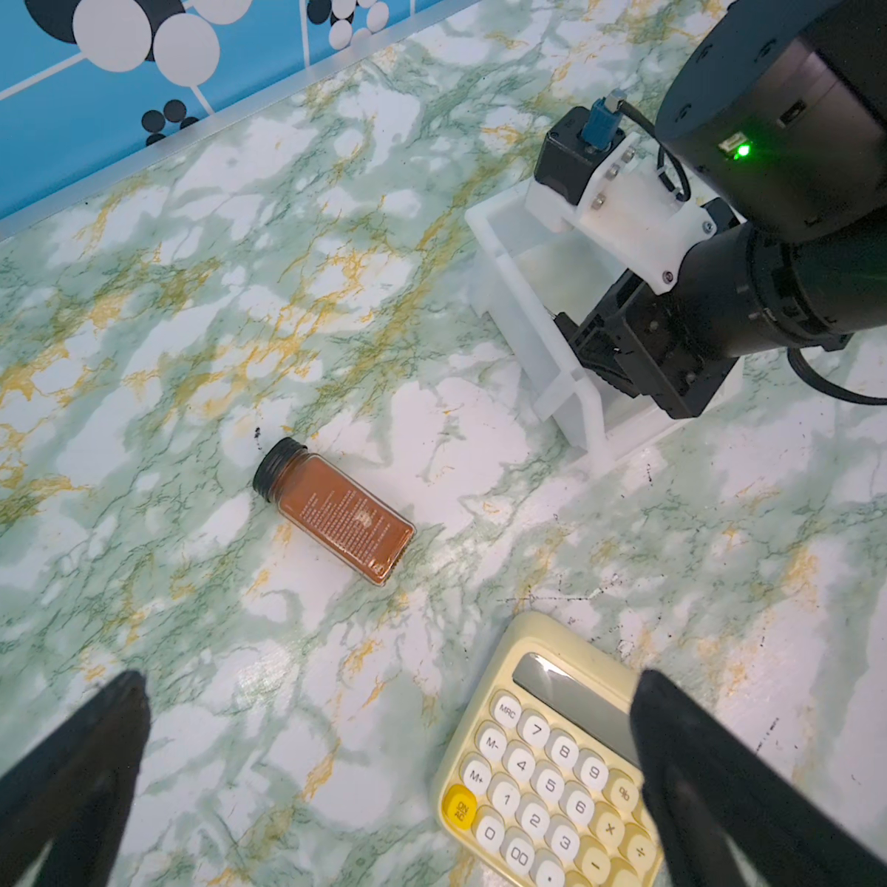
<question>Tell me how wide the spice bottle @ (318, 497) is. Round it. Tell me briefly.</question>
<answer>4 centimetres wide.</answer>
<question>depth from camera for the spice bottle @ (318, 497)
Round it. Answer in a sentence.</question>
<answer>That's 31 centimetres.</answer>
